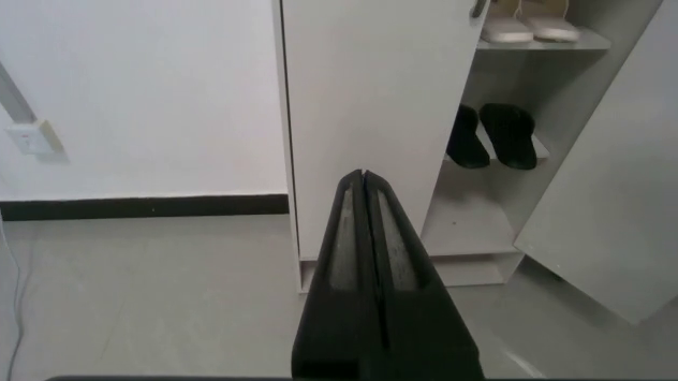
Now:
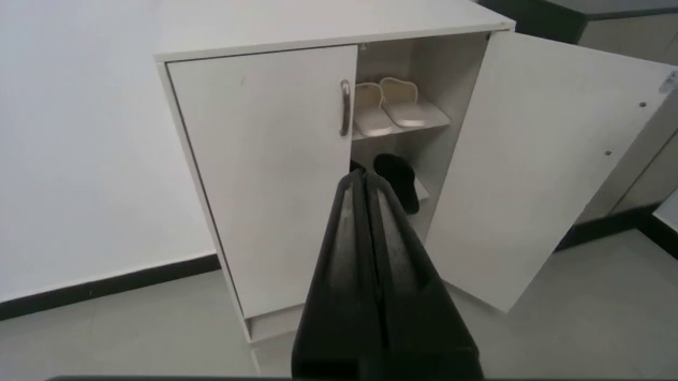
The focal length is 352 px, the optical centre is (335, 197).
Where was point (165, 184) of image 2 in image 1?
[247, 98]
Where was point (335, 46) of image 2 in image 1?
out of view
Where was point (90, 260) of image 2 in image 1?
[161, 173]
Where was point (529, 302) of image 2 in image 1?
[658, 325]
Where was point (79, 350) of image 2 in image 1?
[136, 262]
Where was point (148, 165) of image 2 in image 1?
[233, 71]
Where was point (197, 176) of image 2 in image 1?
[291, 28]
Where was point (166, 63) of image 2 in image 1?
out of view
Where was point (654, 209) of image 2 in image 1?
out of view
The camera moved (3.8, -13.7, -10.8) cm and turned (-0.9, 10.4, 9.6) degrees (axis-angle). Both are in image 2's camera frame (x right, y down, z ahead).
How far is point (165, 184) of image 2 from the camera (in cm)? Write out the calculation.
Match in image 1: (247, 98)
Lens distortion: small
Corrected for the turn = (247, 98) rotated by (0.9, -10.4, -9.6) degrees = (157, 108)
Disparity in y = 108 - 184 = -76 px
Pixels from centre = 108 - 197 = -89 px
Depth = (focal length * move down - pixels from centre * move ahead) / disparity = (352 * (-13.7) - (-89) * (-10.8)) / (-76) = (-4822.4 - 961.2) / (-76) = -5783.6 / (-76) = 76.1 cm
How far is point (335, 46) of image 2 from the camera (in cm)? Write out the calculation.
Match in image 1: out of view, so can't triangulate
Depth by eye ≈ 40.9 cm
